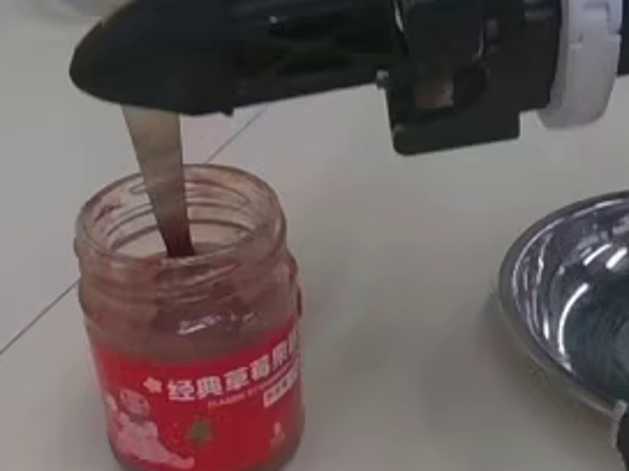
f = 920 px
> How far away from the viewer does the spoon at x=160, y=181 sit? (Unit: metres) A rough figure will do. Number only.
0.22
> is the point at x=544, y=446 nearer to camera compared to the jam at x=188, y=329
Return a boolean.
False
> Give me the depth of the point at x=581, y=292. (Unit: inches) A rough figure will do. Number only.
12
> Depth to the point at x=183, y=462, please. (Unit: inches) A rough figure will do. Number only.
9
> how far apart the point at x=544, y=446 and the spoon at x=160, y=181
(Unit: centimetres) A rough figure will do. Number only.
14
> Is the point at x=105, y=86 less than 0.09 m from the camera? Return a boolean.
False
